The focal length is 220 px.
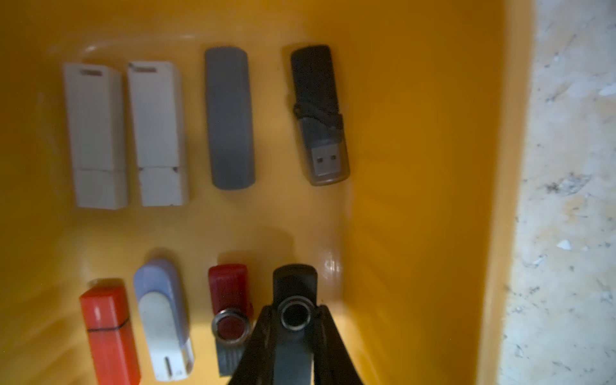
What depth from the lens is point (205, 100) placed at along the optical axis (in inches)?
3.71

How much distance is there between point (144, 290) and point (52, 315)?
0.131 ft

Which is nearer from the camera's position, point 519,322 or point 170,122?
point 170,122

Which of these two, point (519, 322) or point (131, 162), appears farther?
point (519, 322)

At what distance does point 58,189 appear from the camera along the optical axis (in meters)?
0.098

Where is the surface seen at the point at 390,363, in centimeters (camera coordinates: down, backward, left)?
(6.4, -8.6, -3.7)

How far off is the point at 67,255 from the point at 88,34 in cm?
9.4

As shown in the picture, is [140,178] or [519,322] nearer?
[140,178]

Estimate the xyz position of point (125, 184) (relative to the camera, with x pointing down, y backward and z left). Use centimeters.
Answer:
(-0.4, -10.2, 8.2)

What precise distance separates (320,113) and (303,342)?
0.088 meters

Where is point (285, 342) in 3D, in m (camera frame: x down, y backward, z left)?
(0.055, -0.084, 0.005)

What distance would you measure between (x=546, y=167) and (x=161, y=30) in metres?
0.196

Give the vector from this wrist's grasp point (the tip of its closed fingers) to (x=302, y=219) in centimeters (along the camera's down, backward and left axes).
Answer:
(-3.8, -1.3, -0.1)

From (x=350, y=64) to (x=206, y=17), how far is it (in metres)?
0.064

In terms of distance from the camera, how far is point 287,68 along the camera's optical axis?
98 mm

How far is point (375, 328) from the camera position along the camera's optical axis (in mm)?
96

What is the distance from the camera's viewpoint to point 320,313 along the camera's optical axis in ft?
0.281

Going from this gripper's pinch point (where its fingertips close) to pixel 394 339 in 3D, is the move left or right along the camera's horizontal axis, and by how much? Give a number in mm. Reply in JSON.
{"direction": "right", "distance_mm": 37}

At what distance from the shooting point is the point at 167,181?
0.320 ft

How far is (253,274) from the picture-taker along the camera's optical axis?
112 mm

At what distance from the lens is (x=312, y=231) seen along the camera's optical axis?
0.360 ft

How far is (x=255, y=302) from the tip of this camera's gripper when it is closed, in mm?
30

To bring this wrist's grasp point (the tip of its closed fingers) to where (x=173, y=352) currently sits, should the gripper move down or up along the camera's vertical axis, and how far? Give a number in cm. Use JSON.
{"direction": "down", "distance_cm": 2.4}

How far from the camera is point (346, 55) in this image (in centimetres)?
9.4

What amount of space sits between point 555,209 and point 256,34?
6.85 inches
